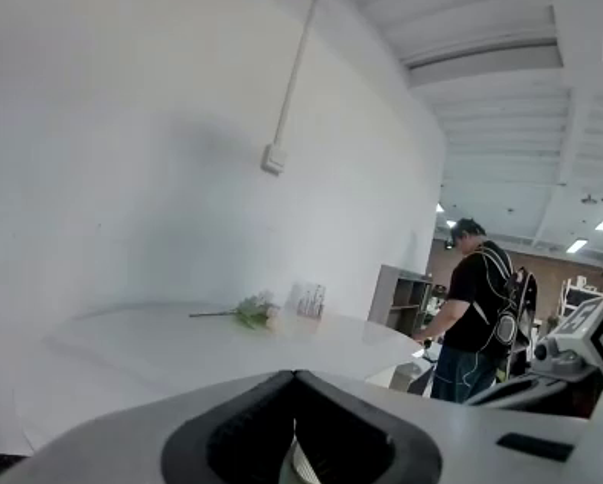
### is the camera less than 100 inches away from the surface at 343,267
yes

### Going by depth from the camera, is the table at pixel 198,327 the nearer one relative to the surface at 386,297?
yes

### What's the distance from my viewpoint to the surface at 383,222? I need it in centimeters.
154.9 centimeters

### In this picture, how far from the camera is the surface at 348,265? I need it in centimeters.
133.1 centimeters

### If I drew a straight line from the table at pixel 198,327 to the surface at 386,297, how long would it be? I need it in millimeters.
1313 millimeters

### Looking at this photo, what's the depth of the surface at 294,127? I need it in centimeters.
95.9 centimeters

